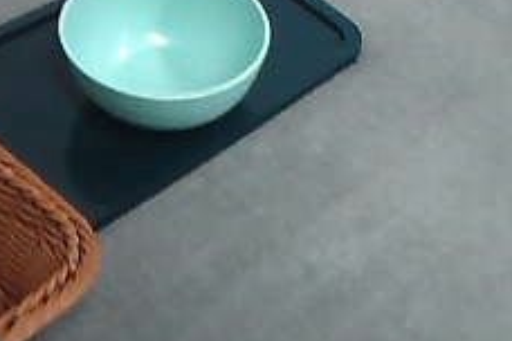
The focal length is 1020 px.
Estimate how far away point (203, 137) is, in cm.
62.0
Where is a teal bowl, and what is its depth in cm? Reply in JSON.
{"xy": [162, 39], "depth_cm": 65.1}
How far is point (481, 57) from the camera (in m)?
0.717
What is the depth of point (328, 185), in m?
0.613
